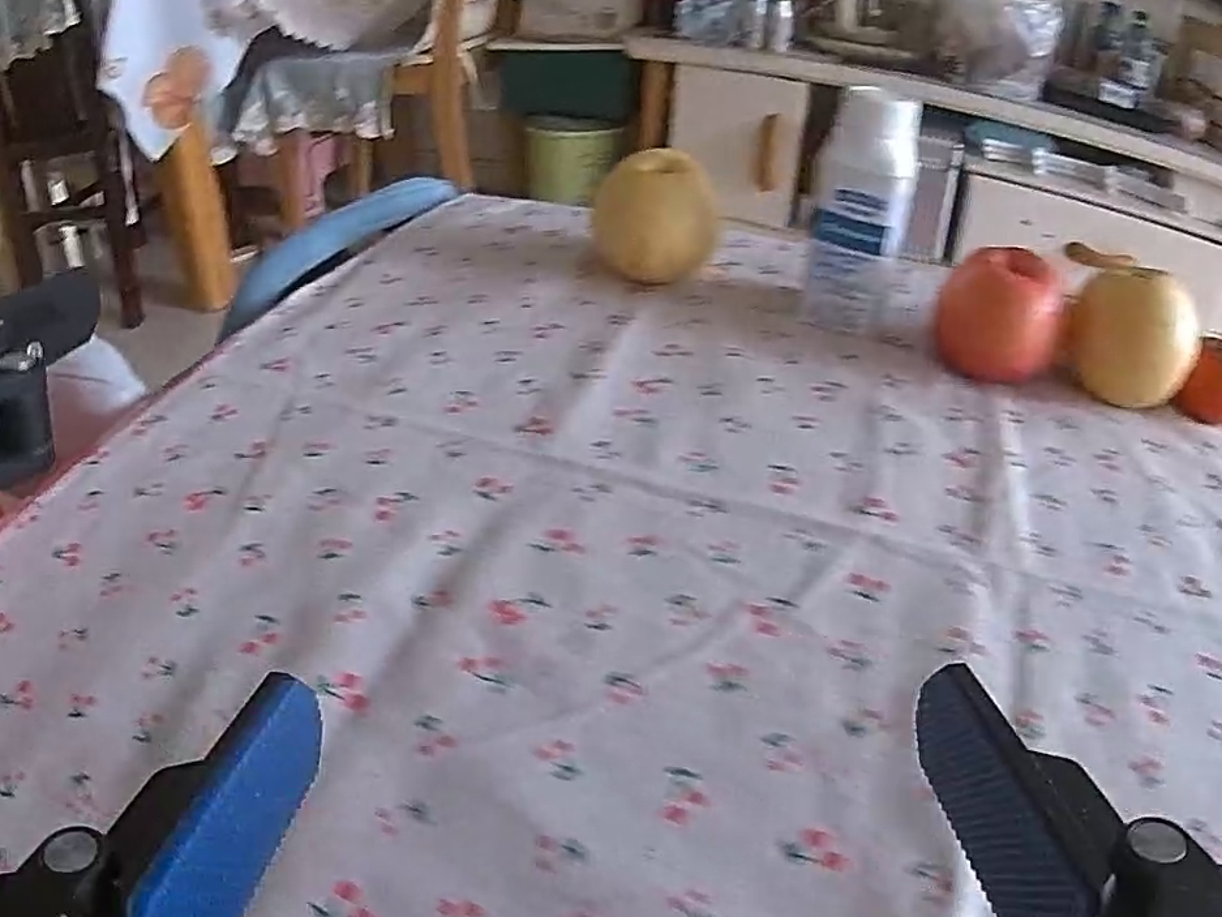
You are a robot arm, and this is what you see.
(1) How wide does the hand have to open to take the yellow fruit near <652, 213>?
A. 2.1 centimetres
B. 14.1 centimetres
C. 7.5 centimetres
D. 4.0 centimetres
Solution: C. 7.5 centimetres
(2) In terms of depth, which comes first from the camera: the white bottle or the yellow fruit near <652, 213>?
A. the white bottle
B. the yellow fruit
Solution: A. the white bottle
